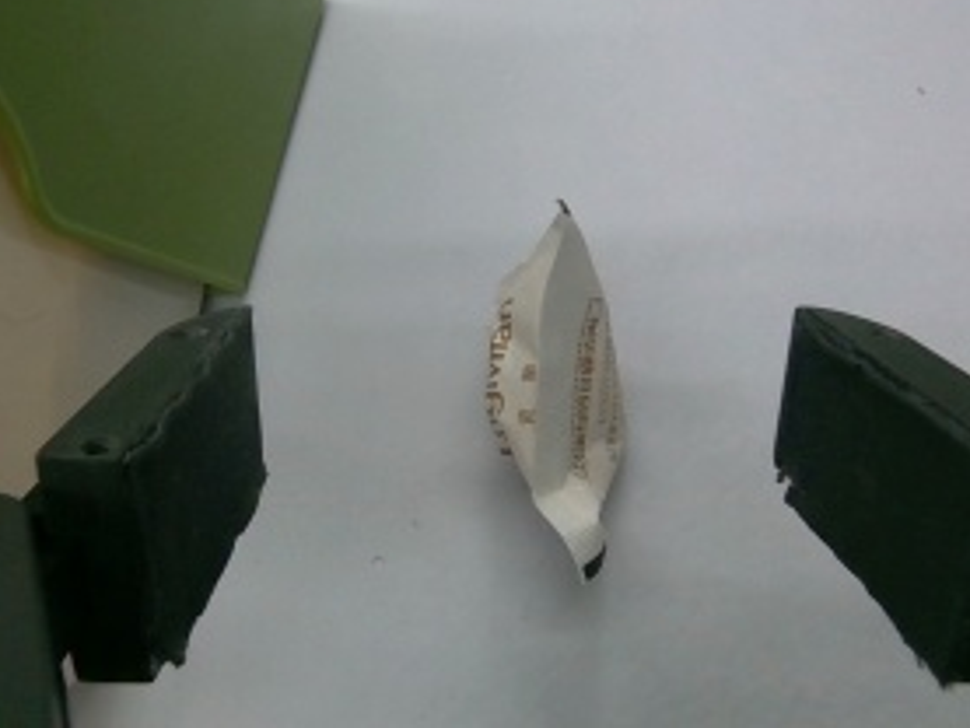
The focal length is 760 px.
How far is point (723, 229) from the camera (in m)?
0.179
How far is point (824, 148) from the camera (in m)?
0.187
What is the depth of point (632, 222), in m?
0.184
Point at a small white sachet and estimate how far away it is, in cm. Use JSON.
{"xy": [562, 386], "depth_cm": 13.6}
